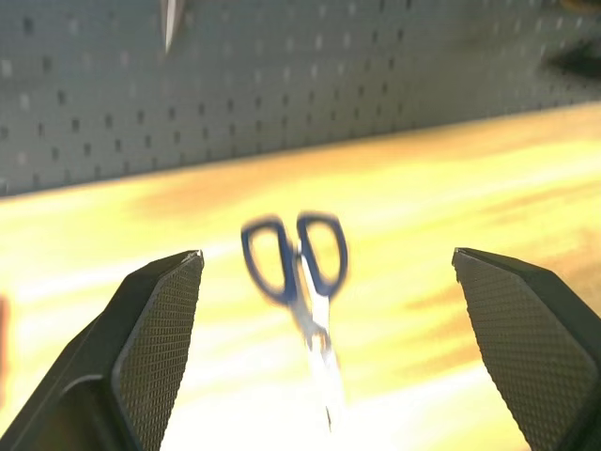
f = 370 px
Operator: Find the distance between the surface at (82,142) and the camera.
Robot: 29.5cm
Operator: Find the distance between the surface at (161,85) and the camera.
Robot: 27.7cm
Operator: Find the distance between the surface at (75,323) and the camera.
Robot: 25.3cm
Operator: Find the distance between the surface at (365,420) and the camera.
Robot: 22.6cm
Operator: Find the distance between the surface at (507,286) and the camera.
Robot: 8.0cm
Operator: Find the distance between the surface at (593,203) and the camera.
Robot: 35.4cm
